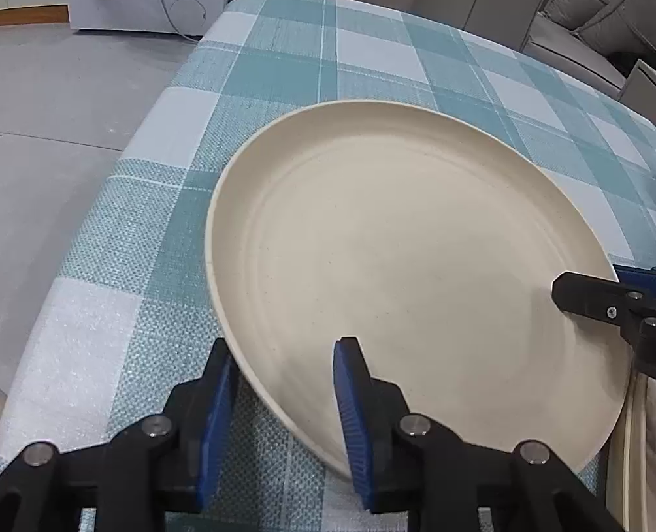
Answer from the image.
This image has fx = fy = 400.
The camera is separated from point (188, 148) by 192 millimeters.
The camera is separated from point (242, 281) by 143 millimeters.
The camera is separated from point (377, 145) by 205 millimeters.
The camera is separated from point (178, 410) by 82 millimeters.
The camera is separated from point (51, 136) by 781 millimeters.
